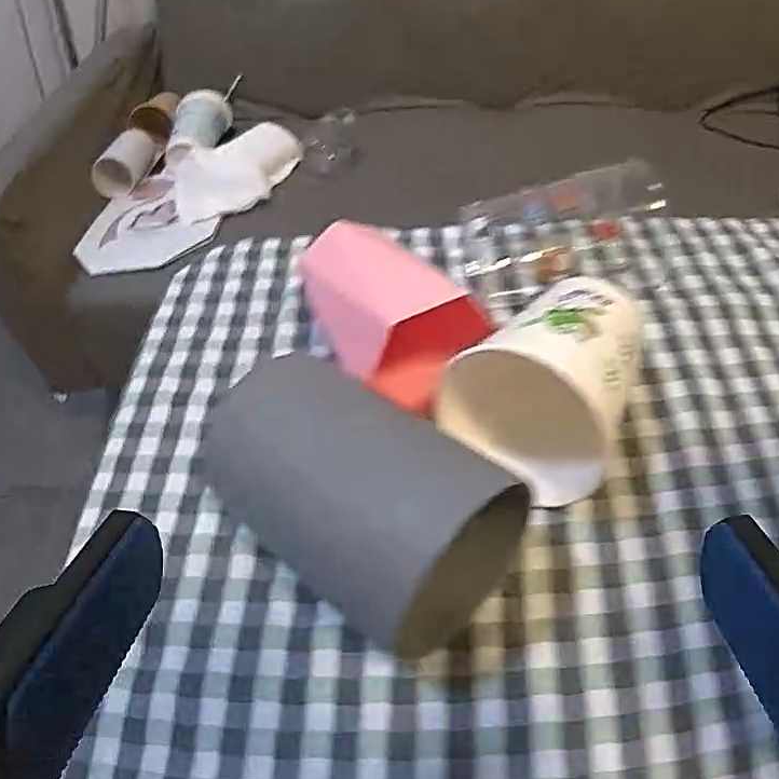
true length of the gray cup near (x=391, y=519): 11.9 cm.
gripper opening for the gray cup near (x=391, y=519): 6.3 cm.
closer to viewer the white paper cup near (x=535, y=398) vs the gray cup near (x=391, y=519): The gray cup.
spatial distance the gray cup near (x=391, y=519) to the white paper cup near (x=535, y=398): 8.0 cm.
